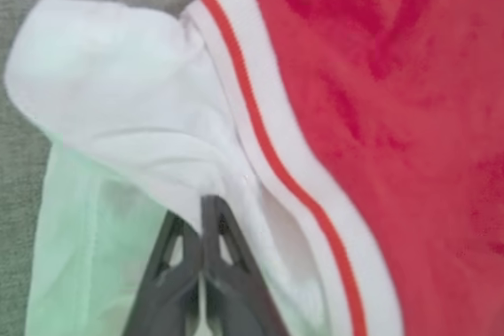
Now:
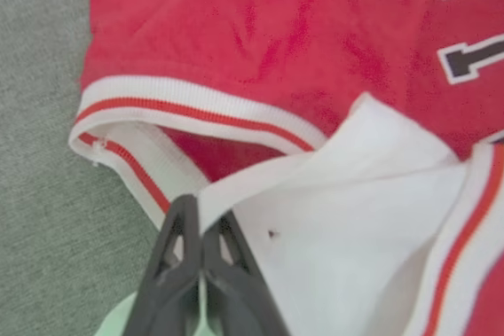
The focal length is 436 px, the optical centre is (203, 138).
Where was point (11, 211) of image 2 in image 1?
out of view
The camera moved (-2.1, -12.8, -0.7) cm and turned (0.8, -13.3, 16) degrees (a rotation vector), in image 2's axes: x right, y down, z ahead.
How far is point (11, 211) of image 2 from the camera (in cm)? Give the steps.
In image 1: out of view, so can't triangulate
Estimated depth: about 16.9 cm
